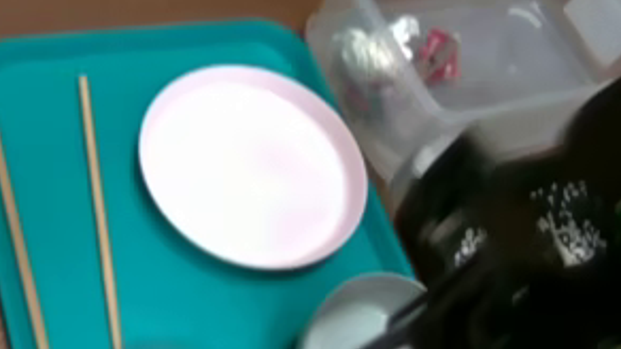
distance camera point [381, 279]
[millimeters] 506
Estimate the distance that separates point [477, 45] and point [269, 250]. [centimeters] 35.0
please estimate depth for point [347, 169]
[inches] 23.2
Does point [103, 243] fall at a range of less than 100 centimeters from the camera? Yes
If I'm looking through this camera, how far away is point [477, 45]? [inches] 29.3
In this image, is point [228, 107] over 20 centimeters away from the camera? Yes
